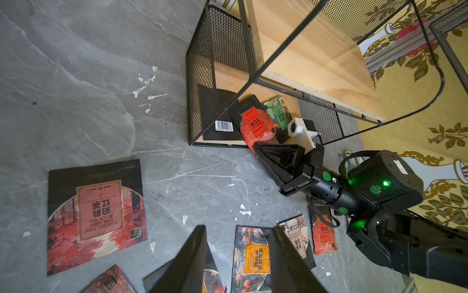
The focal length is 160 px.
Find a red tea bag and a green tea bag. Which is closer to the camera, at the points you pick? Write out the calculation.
Red tea bag: pixel (255, 124), depth ~ 27.7 cm
Green tea bag: pixel (277, 112), depth ~ 36.0 cm
Comparison: 27.7 < 36.0
Answer: red tea bag
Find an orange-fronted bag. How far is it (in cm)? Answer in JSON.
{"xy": [254, 256], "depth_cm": 25.5}
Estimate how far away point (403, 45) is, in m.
0.594
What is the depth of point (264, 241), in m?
0.270
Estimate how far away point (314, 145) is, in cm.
29.2
